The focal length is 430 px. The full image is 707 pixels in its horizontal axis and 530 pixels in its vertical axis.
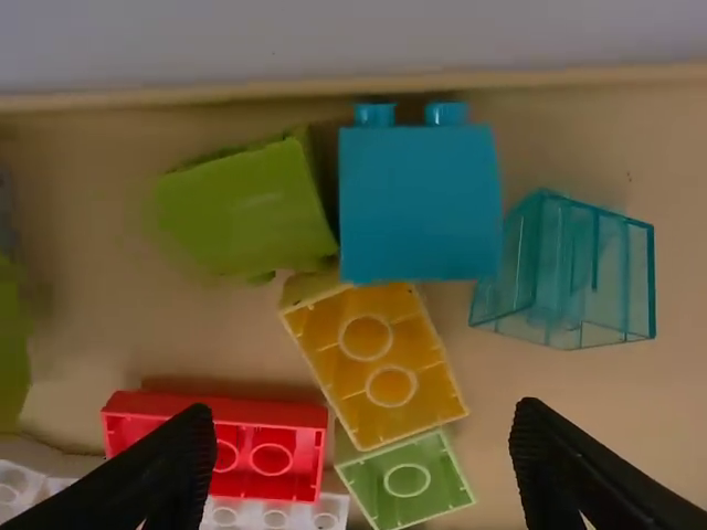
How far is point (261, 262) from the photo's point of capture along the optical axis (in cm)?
9.5

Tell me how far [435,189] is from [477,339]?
61mm

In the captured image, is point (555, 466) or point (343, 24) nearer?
point (555, 466)

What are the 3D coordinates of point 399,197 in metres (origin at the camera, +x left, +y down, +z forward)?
(-0.007, -0.015, 0.088)

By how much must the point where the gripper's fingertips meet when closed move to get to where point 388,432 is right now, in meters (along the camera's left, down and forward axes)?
(-0.006, 0.009, 0.019)

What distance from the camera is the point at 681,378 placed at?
140mm

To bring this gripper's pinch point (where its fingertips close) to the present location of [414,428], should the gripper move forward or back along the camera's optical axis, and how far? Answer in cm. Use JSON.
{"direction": "forward", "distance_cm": 1.9}

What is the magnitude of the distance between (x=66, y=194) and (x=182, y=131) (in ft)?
0.119

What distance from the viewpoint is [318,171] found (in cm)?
9.8

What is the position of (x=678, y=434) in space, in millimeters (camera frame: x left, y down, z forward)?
(-111, 58, 150)

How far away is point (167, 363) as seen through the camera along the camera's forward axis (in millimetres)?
131

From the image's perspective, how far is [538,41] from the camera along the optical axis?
10.2 cm

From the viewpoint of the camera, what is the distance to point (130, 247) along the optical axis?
0.117 m

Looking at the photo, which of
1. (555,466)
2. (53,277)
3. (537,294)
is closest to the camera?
(555,466)

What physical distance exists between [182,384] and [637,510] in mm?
121

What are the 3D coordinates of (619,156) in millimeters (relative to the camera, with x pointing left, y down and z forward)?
(-67, -30, 112)

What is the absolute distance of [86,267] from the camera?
119 millimetres

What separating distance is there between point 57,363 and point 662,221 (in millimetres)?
183

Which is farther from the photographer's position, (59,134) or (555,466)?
(59,134)

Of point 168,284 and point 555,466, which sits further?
point 168,284

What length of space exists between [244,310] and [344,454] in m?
0.050

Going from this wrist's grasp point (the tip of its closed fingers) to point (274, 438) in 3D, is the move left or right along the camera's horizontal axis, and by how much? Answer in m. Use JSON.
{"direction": "left", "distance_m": 0.027}

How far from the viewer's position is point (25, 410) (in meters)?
0.138

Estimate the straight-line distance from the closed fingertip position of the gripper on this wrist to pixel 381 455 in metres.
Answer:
0.032

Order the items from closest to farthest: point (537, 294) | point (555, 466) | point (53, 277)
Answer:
point (555, 466)
point (537, 294)
point (53, 277)

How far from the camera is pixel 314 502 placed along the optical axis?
0.448ft

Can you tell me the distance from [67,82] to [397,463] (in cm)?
12.8
